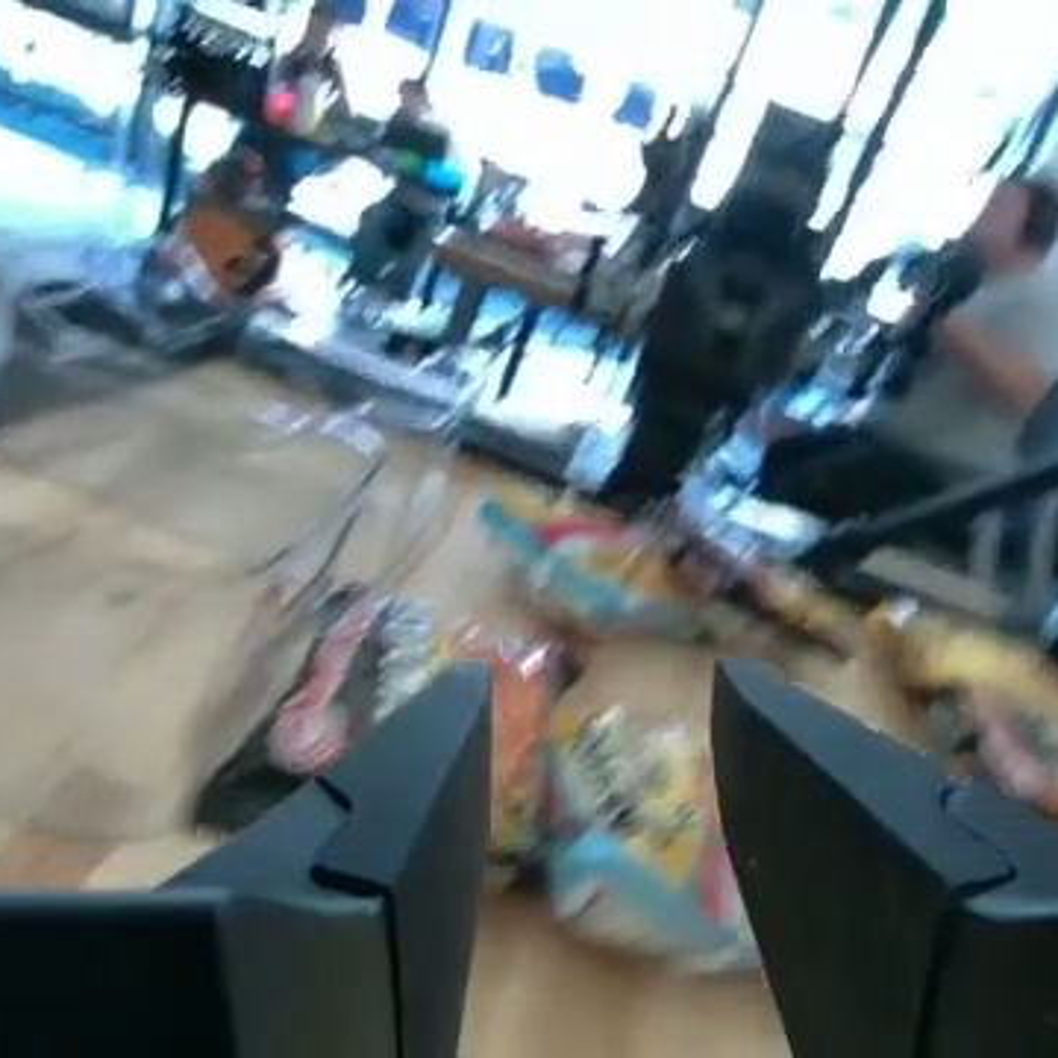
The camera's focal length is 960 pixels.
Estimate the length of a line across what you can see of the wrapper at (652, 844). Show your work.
Real size ≈ 8.5 cm
Endpoints: (652, 730), (652, 956)
Size in the image = 956 - 730 = 226 px
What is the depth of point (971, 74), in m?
3.190
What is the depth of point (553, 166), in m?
3.553
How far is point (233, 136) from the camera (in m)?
3.848
